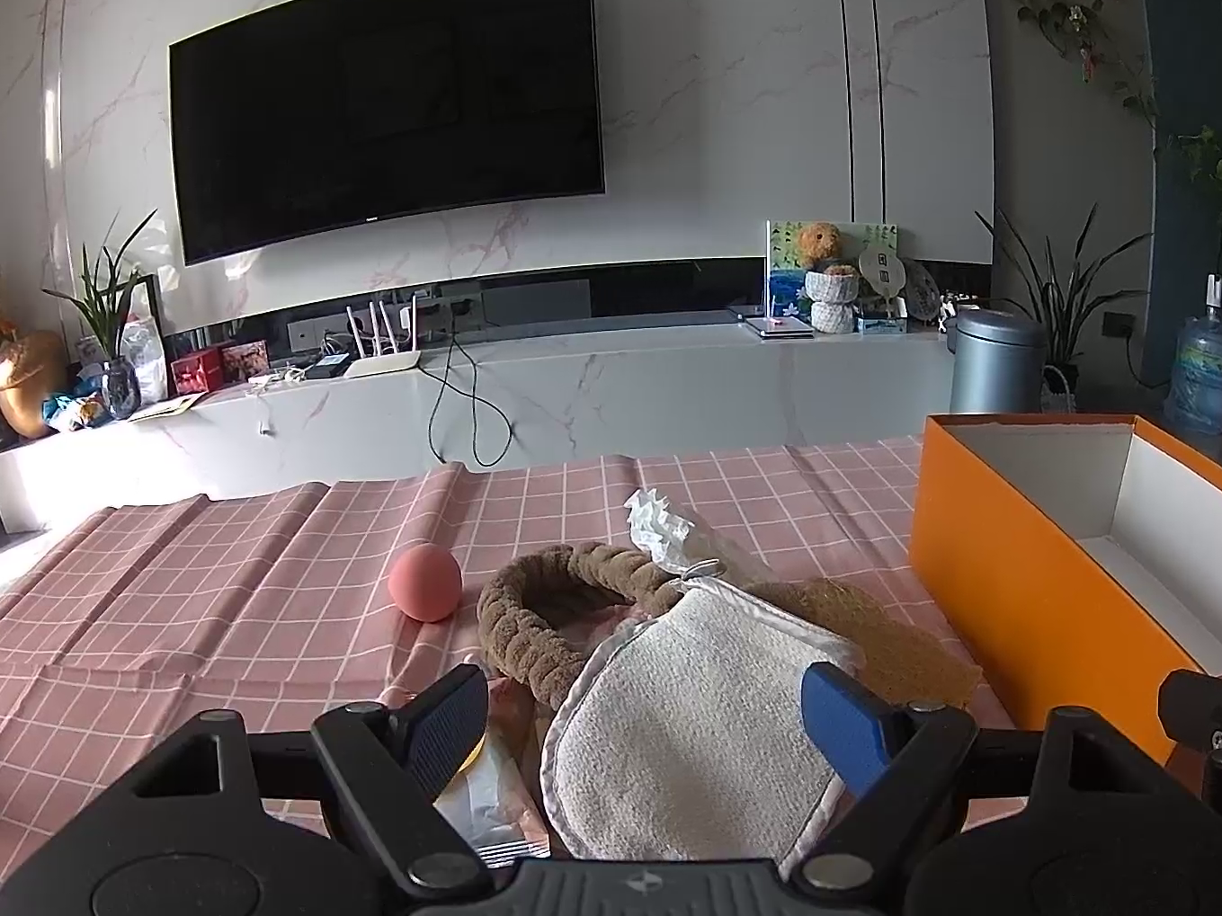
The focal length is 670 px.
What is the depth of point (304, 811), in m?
0.279
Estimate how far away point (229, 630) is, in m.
0.442
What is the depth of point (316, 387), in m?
1.537
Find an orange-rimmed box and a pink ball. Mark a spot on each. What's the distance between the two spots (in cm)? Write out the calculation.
Orange-rimmed box: at (1162, 554), depth ≈ 41.7 cm
Pink ball: at (423, 582), depth ≈ 42.8 cm
Difference in the image plane ≈ 56.1 cm
Depth difference = 42.8 - 41.7 = 1.1 cm
Straight-line distance = √(difference in the image plane² + depth difference²) = √(56.1² + 1.1²) = 56.1 cm
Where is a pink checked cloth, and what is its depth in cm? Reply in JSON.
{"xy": [258, 607], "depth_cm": 46.8}
